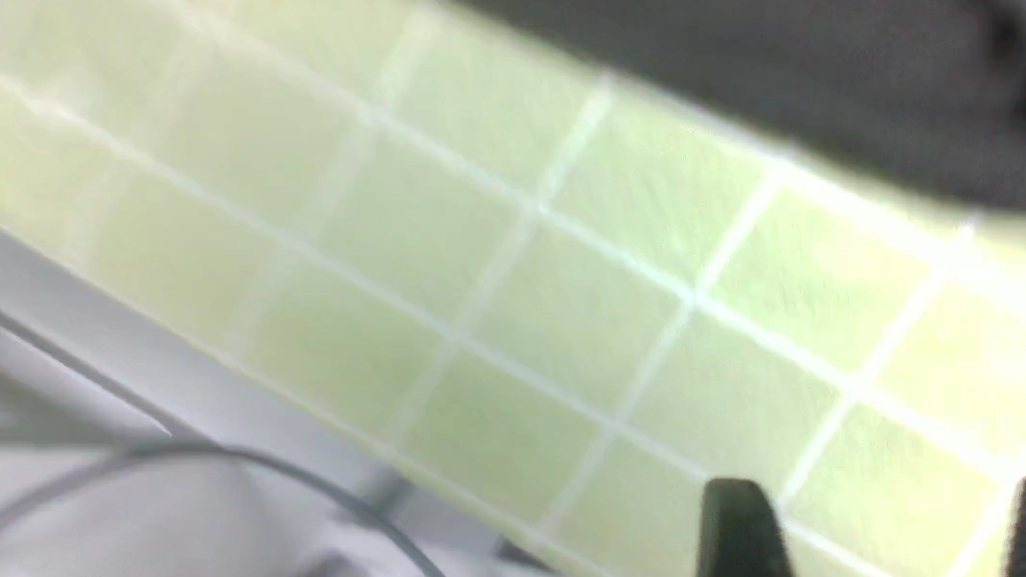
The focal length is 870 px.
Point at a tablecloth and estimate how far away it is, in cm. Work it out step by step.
Location: (521, 291)
Opposite edges: (468, 509), (615, 75)
Span in pixels = √((615 - 468)² + (509 - 75)²) = 458 px
True span ≈ 12.5 cm
Depth = focal length × true span / span in pixels = 870 × 12.5 / 458 = 23.7 cm
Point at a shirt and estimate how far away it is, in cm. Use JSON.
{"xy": [810, 72], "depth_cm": 22.1}
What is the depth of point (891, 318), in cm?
23.1
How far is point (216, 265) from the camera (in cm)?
23.8
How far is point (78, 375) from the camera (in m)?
0.251
